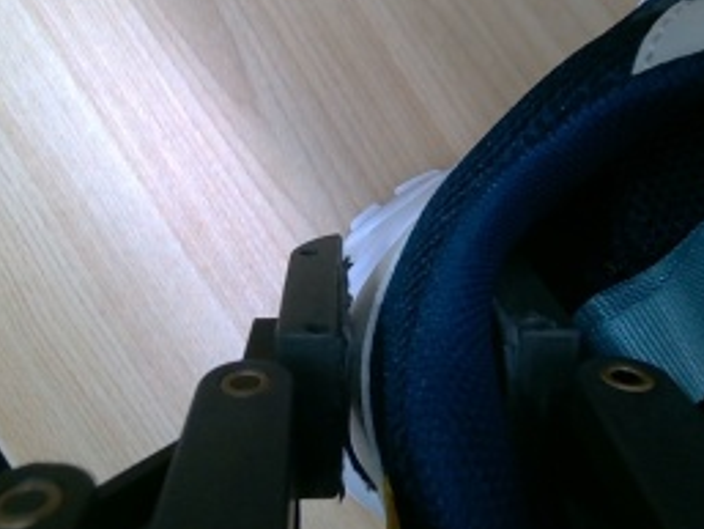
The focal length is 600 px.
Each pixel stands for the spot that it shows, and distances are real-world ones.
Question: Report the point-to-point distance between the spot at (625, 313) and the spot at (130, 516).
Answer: 6.2 centimetres

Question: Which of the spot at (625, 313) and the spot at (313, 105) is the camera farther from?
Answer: the spot at (313, 105)

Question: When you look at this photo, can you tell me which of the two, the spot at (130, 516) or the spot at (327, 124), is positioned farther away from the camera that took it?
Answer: the spot at (327, 124)

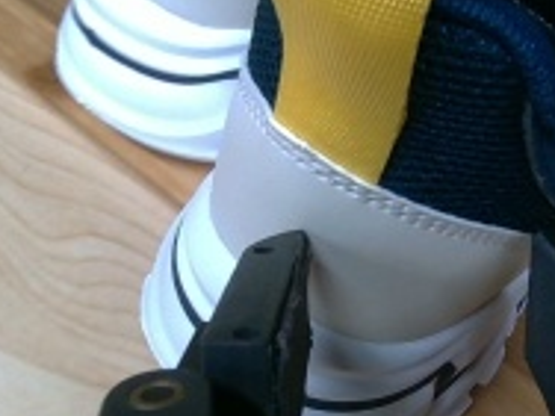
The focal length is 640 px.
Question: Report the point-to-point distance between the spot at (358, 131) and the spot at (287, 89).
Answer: 1.5 centimetres

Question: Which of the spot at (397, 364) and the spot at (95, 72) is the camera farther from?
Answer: the spot at (95, 72)

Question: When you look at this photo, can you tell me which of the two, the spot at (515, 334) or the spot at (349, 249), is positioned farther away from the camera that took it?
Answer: the spot at (515, 334)

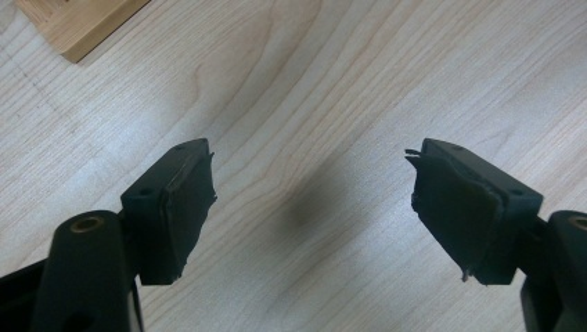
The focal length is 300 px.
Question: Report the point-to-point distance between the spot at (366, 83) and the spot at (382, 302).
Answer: 11.1 centimetres

